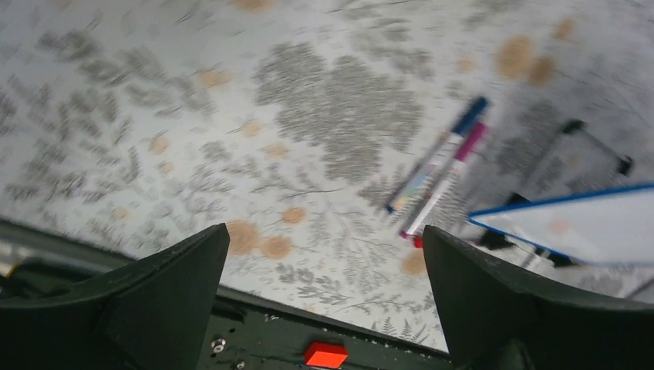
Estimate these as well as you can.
Tell me how far into the scene the spot at (591, 147) sits, measured from the camera.
A: 39.8 cm B: 69.9 cm
A
Give me the range from the camera to the spot at (186, 63).
A: 22.6 cm B: 39.5 cm
A
Please give distance of the spot at (186, 63) from the spot at (399, 327).
A: 137.7 cm B: 75.1 cm C: 252.4 cm D: 40.9 cm
D
